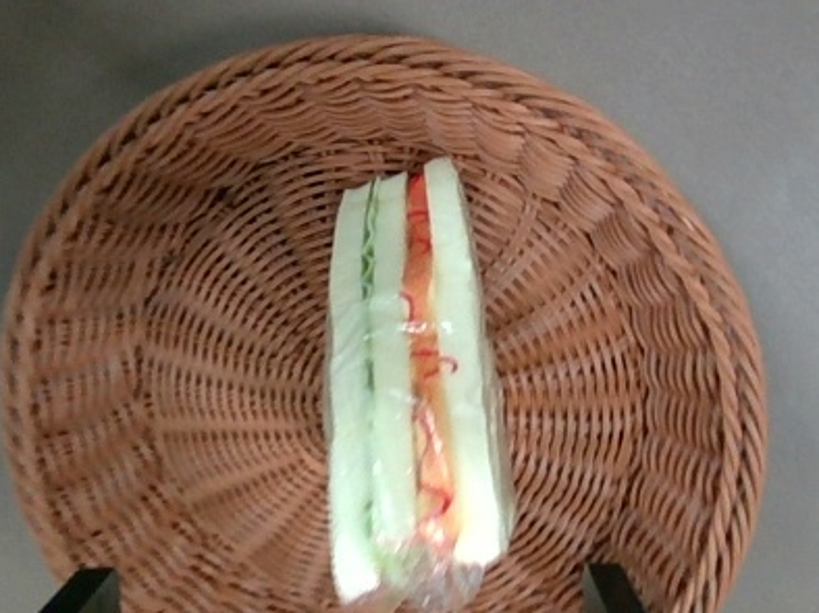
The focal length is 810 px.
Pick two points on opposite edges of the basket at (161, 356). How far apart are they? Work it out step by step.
Physical size ≈ 28.6 cm
Edge pixels: (1, 389), (761, 389)
Size in the image = 761 - 1 = 760 px
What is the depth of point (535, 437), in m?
0.328
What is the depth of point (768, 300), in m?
0.328
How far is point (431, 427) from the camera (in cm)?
23.6
